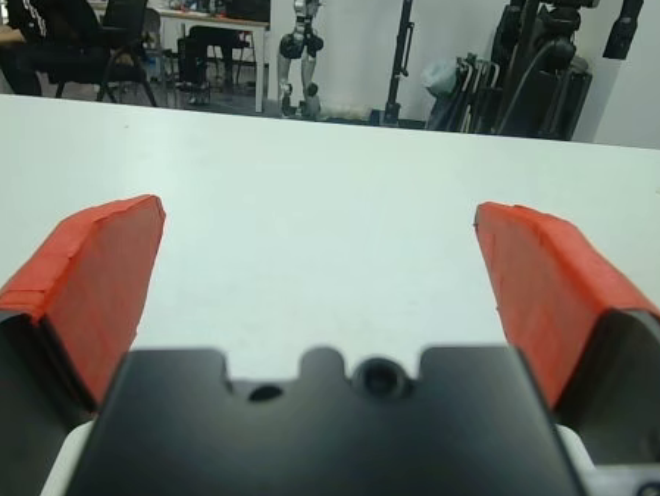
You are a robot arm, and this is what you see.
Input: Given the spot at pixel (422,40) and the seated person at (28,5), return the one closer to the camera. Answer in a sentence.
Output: It's the seated person at (28,5).
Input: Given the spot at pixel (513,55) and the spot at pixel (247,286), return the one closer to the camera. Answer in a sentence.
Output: It's the spot at pixel (247,286).
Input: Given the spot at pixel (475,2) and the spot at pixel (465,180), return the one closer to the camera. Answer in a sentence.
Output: It's the spot at pixel (465,180).
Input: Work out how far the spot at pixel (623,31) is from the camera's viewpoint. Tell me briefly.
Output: About 198 cm.
